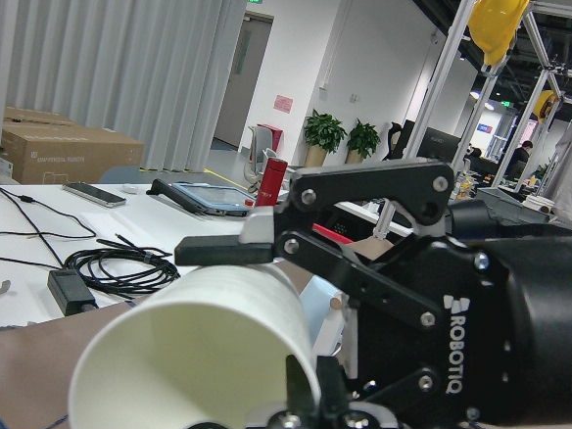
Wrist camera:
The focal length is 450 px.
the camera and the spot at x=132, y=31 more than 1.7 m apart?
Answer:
Yes.
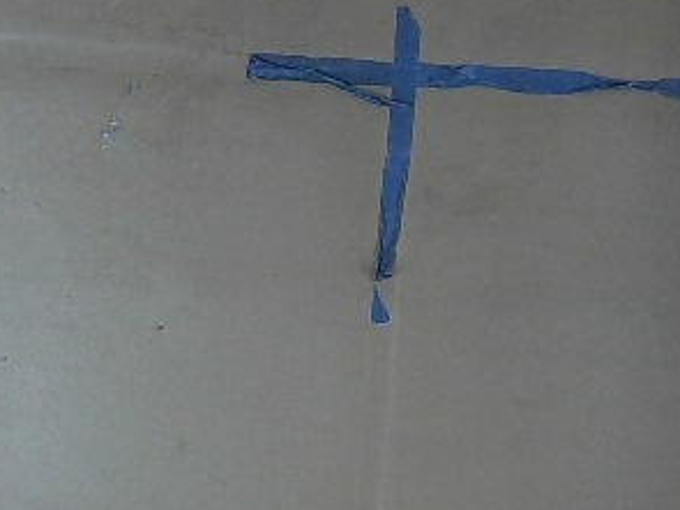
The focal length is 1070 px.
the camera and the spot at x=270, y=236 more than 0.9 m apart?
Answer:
No.
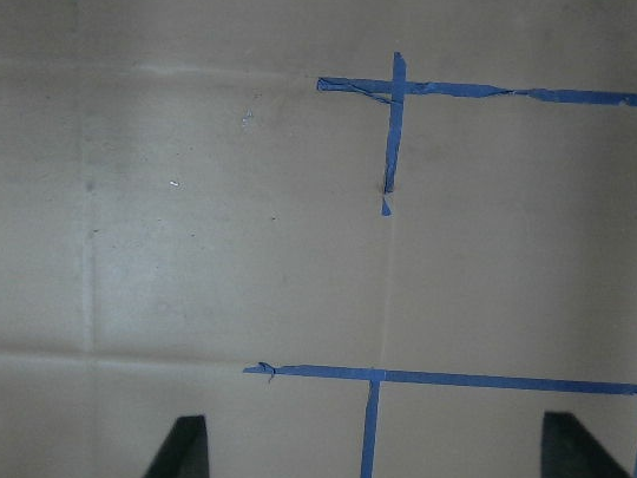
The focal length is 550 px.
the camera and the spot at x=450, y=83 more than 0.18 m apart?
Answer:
Yes.
